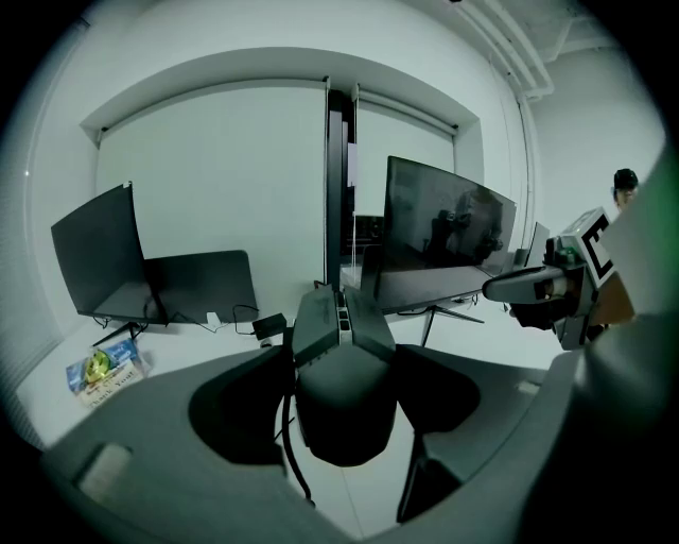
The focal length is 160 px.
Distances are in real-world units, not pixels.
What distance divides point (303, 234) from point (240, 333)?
0.439m

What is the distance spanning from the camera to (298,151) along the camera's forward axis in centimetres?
54.2

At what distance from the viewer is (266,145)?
0.499 metres

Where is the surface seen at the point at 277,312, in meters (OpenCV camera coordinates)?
(-0.288, 0.202, 0.713)

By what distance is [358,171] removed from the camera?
674mm

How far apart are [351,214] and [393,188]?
48.1cm

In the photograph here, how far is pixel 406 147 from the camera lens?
69.6 centimetres

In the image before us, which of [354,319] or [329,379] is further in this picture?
[354,319]

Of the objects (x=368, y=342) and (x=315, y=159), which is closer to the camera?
(x=368, y=342)

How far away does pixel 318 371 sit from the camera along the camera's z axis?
0.260ft

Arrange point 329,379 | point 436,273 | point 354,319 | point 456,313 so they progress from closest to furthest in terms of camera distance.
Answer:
point 329,379
point 354,319
point 436,273
point 456,313

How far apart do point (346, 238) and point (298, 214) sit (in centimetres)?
28.3

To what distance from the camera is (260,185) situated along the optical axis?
1.772 ft

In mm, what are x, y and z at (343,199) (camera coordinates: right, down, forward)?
(22, -336, 720)

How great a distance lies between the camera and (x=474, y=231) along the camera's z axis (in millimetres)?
382

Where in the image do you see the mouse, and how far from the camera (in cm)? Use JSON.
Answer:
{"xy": [345, 373], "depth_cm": 7.6}

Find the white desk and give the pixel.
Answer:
(350,500)

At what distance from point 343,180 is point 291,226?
335mm

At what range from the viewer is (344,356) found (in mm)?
81
